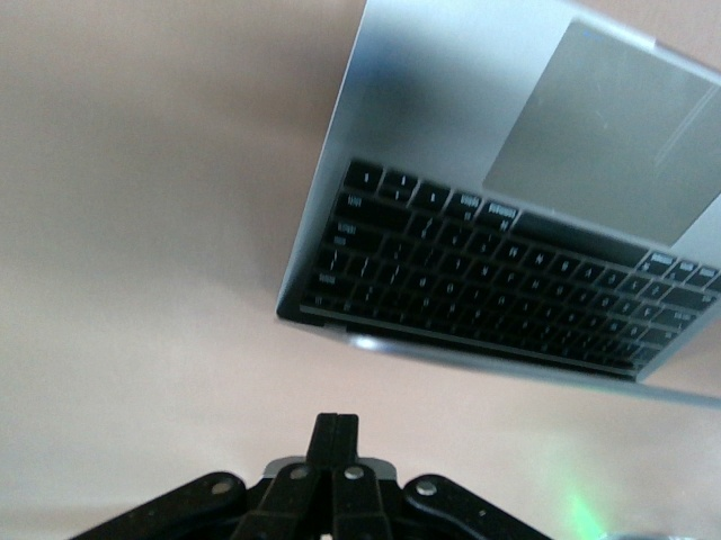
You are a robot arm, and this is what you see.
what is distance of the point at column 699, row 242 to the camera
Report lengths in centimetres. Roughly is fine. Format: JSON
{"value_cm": 27}
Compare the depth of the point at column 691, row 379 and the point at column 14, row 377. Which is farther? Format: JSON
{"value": "point at column 691, row 379"}
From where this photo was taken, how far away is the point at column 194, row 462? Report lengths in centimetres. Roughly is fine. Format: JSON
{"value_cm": 39}
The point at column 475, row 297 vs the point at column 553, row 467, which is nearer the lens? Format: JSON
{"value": "point at column 475, row 297"}
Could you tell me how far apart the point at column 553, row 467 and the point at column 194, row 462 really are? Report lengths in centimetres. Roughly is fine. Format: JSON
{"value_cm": 35}
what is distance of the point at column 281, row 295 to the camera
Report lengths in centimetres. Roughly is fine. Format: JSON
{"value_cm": 27}
